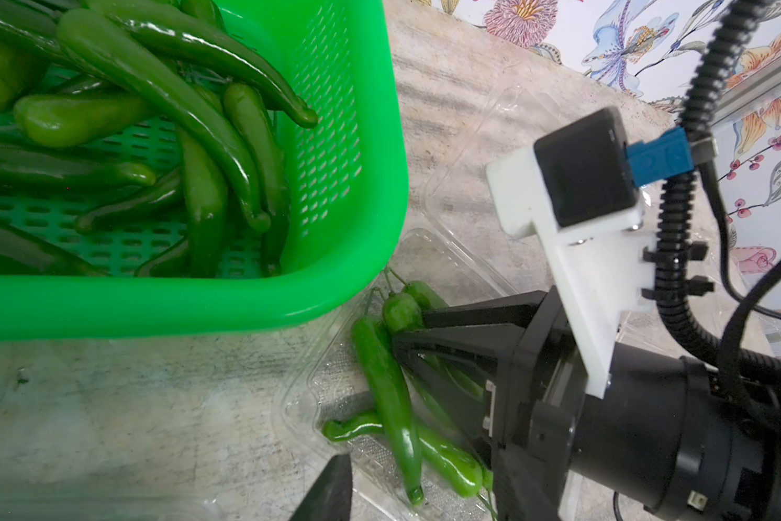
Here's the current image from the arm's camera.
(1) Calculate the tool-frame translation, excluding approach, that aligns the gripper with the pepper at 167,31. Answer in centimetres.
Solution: It's 11.4 centimetres left and 10.8 centimetres up in the gripper's frame.
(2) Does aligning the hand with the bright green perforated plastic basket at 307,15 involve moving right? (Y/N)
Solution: N
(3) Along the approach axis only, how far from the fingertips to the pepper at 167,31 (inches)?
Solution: 4.8 inches more.
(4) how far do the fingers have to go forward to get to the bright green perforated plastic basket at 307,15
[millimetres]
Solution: Roughly 211 millimetres.
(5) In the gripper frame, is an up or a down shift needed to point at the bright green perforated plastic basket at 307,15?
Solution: It's up in the gripper's frame.
